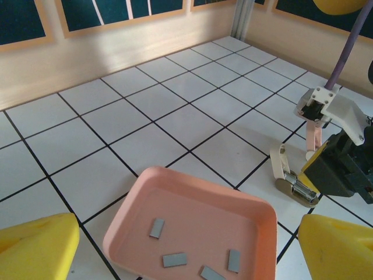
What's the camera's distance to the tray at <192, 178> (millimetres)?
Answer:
It's roughly 315 millimetres from the lens.
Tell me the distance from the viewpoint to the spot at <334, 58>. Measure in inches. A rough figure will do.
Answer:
It's roughly 26 inches from the lens.
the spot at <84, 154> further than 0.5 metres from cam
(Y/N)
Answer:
N
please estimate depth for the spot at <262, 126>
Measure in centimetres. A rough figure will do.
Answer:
Close to 47 centimetres.
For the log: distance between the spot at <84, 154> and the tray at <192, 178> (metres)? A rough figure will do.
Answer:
Just about 0.19 metres.
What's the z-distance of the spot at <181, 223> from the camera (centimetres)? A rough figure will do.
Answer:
The depth is 31 centimetres.
